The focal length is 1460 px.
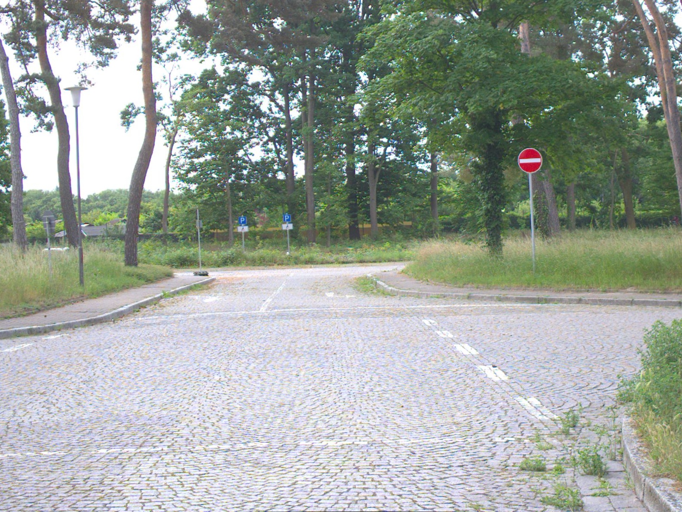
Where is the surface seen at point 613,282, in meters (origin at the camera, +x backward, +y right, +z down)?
(-32.30, 6.04, 0.59)

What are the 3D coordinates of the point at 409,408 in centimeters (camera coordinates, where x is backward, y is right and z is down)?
(-1239, 58, 128)

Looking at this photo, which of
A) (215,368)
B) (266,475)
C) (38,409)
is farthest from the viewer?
(215,368)

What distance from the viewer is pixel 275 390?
14.0 m

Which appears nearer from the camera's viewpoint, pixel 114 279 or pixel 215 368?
pixel 215 368

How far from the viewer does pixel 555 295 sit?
31.9 m

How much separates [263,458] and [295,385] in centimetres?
451

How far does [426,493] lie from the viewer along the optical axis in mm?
8486

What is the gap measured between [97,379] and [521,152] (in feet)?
85.6

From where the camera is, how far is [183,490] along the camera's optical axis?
28.4 feet

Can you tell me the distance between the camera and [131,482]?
29.7 feet

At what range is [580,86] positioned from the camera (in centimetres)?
3651

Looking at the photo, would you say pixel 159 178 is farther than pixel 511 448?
Yes

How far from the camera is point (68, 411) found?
12910 mm

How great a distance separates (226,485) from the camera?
8.99m

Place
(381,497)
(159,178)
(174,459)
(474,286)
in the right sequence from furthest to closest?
(159,178)
(474,286)
(174,459)
(381,497)

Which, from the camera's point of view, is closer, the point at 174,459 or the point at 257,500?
the point at 257,500

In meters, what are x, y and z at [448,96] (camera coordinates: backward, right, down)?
(-38.09, 2.80, -4.12)

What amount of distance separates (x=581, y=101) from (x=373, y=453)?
3477 centimetres

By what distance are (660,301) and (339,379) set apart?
1552cm

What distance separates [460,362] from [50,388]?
15.2ft

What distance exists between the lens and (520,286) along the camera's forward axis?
115 ft

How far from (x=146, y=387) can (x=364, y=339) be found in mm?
6053
